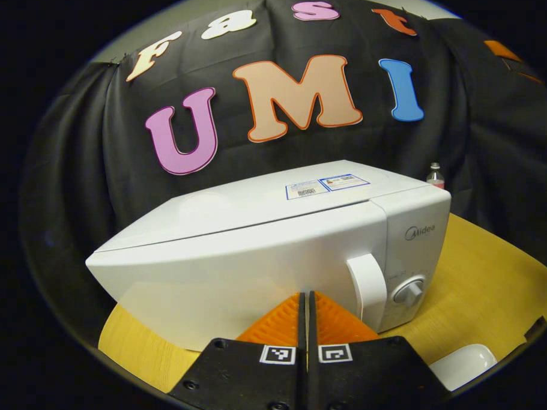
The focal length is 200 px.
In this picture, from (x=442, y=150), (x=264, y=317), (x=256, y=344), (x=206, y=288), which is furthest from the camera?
(x=442, y=150)

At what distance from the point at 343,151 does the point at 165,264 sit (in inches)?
23.09

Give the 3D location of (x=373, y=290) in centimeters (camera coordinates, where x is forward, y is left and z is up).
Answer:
(10.6, -6.7, -6.8)

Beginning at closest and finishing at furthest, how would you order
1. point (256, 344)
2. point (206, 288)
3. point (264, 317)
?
point (256, 344)
point (264, 317)
point (206, 288)

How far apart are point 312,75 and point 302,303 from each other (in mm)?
635

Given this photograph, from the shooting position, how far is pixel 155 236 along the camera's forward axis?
16.9 cm

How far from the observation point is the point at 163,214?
0.818ft

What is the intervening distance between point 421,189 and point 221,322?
23.4 cm

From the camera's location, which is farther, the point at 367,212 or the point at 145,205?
the point at 145,205

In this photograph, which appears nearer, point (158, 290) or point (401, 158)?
point (158, 290)

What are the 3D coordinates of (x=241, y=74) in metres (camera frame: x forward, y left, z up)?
(0.462, 0.121, 0.458)

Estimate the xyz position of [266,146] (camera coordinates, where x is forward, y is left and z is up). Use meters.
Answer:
(0.566, 0.025, 0.203)

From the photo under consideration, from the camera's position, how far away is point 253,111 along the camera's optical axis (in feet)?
1.694

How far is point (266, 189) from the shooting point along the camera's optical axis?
0.768ft

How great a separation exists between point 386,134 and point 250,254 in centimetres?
65.3

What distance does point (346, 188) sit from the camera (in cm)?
16.9

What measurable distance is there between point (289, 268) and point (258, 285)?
0.030 m

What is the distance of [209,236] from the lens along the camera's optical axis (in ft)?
0.463

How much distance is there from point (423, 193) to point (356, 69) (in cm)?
60.6

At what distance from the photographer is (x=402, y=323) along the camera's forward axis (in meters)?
0.199

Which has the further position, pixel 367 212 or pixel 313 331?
pixel 367 212

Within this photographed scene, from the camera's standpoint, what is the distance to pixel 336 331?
80mm

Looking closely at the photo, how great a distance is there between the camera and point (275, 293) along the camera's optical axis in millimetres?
134
